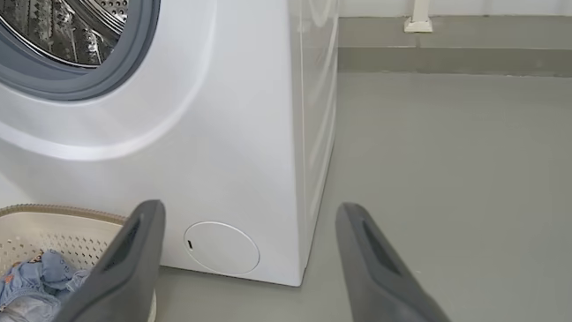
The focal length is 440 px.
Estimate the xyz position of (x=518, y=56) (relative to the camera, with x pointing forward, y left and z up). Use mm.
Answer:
(1080, -542, 248)

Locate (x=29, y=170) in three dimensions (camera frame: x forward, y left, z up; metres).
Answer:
(0.563, 0.351, -0.014)

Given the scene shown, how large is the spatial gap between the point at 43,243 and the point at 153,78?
334mm

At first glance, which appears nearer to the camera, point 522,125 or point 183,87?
point 183,87

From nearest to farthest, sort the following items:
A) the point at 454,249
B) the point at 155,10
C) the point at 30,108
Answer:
the point at 155,10, the point at 30,108, the point at 454,249

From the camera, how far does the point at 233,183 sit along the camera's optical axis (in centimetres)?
50.1

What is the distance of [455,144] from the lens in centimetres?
88.1

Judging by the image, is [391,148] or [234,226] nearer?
[234,226]

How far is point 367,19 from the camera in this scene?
1.221m

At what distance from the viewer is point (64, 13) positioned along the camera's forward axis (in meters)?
0.568

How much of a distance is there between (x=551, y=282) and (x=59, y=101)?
0.669 meters

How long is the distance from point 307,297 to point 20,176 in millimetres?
431

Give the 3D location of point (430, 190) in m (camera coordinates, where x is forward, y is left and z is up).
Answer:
(0.773, -0.239, -0.050)

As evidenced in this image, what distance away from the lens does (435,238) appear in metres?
0.683

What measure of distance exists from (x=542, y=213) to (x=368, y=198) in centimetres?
25.8

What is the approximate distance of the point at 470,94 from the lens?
1.043m

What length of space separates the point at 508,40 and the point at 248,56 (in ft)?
3.045

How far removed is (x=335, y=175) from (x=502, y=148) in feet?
1.041

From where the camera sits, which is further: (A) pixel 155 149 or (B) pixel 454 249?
(B) pixel 454 249

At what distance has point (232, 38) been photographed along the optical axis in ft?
1.293

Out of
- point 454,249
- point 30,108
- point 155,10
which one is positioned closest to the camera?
point 155,10

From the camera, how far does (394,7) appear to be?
1178 millimetres

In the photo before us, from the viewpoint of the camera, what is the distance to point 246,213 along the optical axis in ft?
1.724
